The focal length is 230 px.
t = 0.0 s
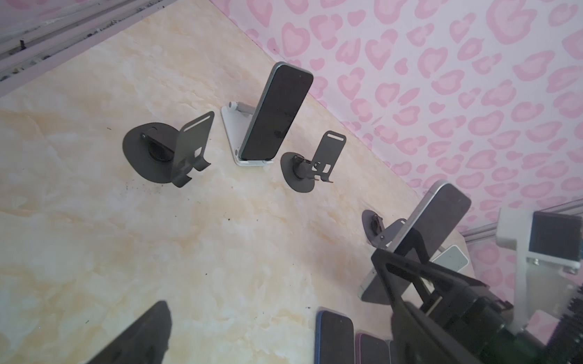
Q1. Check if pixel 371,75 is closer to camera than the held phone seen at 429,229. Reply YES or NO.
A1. NO

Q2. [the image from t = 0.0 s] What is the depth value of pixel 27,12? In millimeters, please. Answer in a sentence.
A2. The z-distance from the camera to pixel 27,12 is 297 mm.

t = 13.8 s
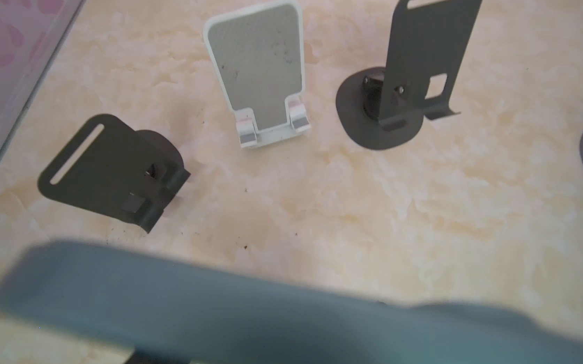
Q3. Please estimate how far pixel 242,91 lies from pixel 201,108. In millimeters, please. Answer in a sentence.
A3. Going straight from pixel 242,91 to pixel 201,108 covers 80 mm.

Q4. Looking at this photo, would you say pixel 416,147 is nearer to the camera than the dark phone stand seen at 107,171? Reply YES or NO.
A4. NO

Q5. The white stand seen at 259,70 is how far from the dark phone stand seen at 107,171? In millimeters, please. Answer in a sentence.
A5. The distance from the dark phone stand seen at 107,171 to the white stand seen at 259,70 is 123 mm.

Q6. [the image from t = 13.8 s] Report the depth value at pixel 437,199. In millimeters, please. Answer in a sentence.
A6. The camera sees pixel 437,199 at a depth of 221 mm.

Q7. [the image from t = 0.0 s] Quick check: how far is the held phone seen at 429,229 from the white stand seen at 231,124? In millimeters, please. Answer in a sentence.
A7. Measured point to point, the held phone seen at 429,229 and the white stand seen at 231,124 are 316 mm apart.

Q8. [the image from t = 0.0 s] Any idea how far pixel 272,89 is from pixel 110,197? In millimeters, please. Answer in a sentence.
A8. From pixel 272,89 to pixel 110,197 it is 223 mm.

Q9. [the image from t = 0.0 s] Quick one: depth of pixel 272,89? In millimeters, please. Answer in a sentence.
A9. From where the picture was taken, pixel 272,89 is about 302 mm away.

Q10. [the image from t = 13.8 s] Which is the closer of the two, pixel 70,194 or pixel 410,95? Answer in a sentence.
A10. Of pixel 70,194 and pixel 410,95, the shallower in depth is pixel 70,194.

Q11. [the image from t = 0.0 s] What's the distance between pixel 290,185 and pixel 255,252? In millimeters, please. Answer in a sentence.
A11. A string stretched from pixel 290,185 to pixel 255,252 would measure 140 mm.

